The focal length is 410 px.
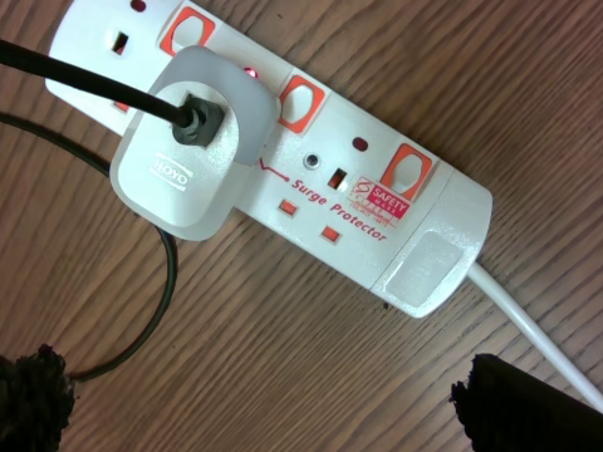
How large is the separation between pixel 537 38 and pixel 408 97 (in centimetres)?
5.8

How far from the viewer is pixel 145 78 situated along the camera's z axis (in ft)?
0.55

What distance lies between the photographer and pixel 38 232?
0.22 m

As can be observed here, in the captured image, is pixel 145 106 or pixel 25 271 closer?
pixel 145 106

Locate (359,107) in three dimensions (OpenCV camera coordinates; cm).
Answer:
(2.7, -5.5, 19.2)

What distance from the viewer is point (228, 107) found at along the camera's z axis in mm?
138

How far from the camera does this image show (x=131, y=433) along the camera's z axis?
9.96 inches

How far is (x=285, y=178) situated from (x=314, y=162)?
14mm

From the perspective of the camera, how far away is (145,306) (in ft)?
0.75

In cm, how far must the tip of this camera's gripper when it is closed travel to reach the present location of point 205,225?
7.5

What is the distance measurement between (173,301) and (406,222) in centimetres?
13.4

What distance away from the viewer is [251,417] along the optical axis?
0.24 meters

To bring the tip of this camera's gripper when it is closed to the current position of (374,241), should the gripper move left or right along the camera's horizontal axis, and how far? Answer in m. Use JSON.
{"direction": "right", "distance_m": 0.039}

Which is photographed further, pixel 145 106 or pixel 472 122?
pixel 472 122

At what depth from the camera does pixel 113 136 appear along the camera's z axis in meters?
0.20

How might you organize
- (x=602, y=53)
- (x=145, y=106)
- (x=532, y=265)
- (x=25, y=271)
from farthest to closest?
(x=25, y=271) > (x=532, y=265) > (x=602, y=53) > (x=145, y=106)

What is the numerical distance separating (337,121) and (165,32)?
0.08 m

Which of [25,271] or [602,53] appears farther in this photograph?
[25,271]

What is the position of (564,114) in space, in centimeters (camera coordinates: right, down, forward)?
(11.7, -5.0, 18.9)

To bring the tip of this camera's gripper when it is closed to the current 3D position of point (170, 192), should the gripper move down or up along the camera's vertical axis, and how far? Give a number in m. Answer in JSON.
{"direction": "up", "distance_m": 0.047}

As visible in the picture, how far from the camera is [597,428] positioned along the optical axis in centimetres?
6.5

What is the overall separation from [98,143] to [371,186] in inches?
5.50

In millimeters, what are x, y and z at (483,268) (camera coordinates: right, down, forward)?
(89, 21, 208)

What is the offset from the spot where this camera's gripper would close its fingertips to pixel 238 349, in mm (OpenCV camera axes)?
(-30, 36, 137)

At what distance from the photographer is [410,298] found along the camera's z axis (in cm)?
18.8

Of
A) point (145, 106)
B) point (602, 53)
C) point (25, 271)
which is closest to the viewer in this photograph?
point (145, 106)

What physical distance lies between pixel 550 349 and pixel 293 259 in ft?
0.43
